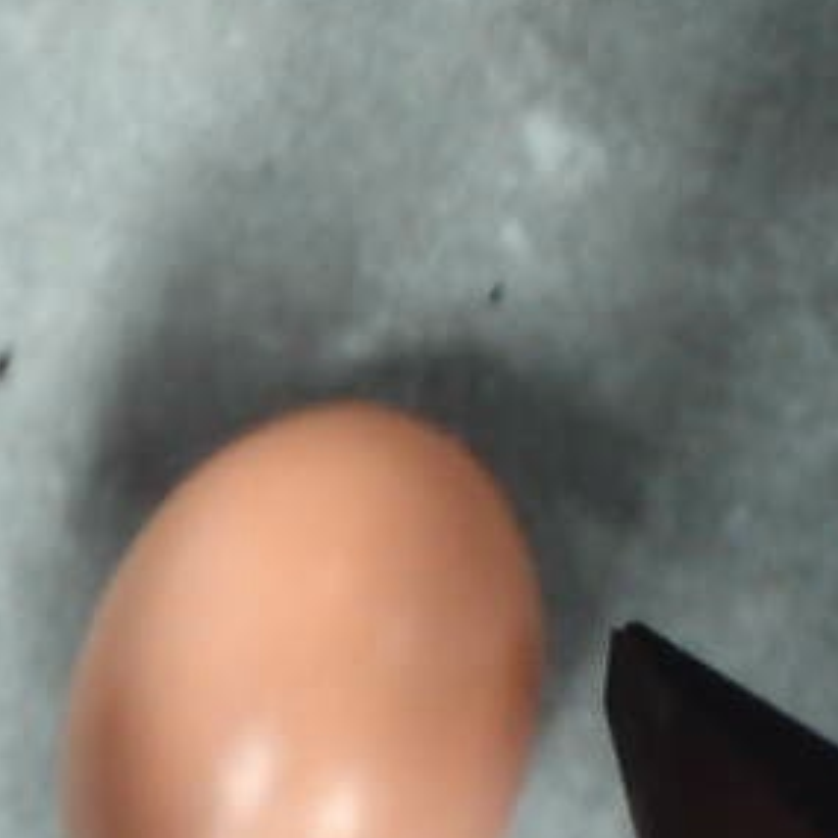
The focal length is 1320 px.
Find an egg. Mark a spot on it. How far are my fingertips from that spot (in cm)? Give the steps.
Where the fingertips would meet: pixel (245, 672), depth ~ 12.3 cm
Egg: pixel (307, 721), depth ~ 11.0 cm
Forward = object depth - fingertip depth = 11.0 - 12.3 = -1.3 cm
Right of the fingertips ~ 0.5 cm
Down from the fingertips ~ 0.1 cm
Straight-line distance = sqrt(forward**2 + right**2 + down**2) = sqrt((-1.3)**2 + 0.5**2 + 0.1**2) = 1.4 cm
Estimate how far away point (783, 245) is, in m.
0.140
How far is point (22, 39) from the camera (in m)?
0.156
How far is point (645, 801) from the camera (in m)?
0.113
